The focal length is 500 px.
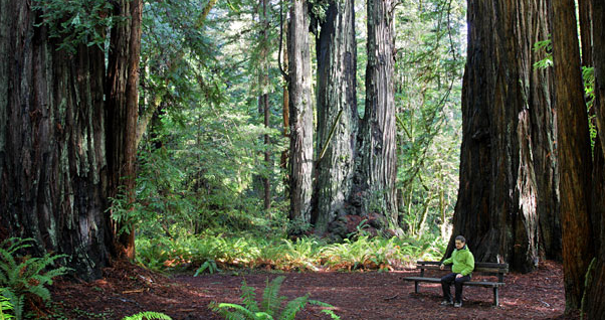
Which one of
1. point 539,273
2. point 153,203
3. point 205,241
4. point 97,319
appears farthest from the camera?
point 205,241

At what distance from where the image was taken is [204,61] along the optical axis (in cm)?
730

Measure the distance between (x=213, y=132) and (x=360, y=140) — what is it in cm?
421

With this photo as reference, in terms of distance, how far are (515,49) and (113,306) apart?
7.55 metres

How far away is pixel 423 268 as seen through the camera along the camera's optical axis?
8.24 meters

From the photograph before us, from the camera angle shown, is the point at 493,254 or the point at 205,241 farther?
the point at 205,241

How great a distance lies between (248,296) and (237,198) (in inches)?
365

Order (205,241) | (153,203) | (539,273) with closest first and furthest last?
(153,203)
(539,273)
(205,241)

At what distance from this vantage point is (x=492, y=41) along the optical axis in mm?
8992

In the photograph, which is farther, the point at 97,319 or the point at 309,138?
the point at 309,138

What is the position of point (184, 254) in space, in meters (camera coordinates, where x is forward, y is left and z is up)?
(11.04, 2.59, -2.06)

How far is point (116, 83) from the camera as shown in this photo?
255 inches

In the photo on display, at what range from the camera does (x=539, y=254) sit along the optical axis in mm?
8610

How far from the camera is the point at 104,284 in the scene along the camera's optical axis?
563 cm

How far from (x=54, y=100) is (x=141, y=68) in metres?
2.16

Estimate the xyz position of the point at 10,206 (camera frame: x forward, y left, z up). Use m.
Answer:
(5.29, 3.04, -0.49)

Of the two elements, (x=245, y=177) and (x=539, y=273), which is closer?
(x=539, y=273)

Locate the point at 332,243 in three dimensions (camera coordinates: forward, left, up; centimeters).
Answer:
(1276, -76, -213)

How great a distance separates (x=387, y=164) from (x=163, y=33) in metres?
7.94

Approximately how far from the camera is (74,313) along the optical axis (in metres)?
4.68

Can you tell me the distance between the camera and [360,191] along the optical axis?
13.5 m

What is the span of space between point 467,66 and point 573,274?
558 centimetres

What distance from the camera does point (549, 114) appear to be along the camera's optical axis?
8.69 meters
